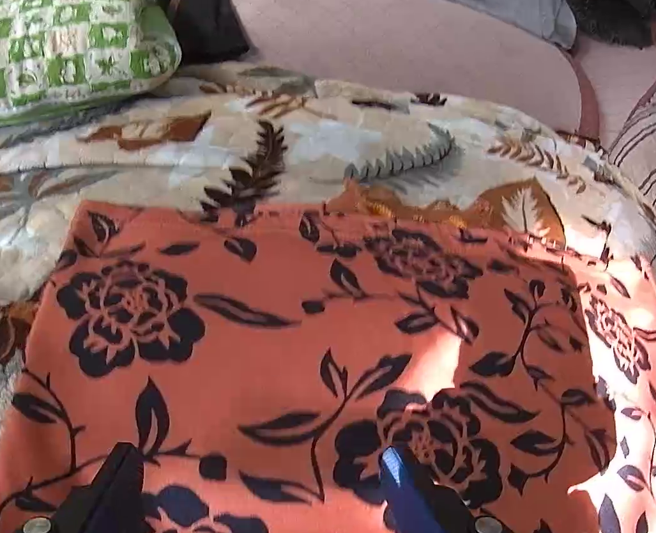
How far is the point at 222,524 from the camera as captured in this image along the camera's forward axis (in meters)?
0.112

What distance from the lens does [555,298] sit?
241 mm

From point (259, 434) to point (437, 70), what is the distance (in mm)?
587

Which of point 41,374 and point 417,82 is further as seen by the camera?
point 417,82

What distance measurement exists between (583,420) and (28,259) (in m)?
0.364

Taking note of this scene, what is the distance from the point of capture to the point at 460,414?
0.161 metres

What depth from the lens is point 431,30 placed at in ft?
1.736

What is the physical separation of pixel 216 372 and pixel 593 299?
0.279 metres

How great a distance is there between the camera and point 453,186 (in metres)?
0.386

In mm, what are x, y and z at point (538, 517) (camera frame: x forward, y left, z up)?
(130, -100, -101)

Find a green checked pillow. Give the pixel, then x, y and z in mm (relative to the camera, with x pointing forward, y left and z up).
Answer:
[4, 73], at (283, 328, 240)

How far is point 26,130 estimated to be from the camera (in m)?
0.351

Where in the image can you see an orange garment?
(260, 322)

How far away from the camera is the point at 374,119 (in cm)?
46.0

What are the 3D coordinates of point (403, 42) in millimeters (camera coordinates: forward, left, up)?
(523, -126, 344)

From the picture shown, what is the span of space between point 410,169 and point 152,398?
0.332 meters

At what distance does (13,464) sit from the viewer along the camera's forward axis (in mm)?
100

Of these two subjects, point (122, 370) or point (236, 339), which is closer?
point (122, 370)

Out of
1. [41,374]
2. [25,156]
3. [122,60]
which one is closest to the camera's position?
[41,374]
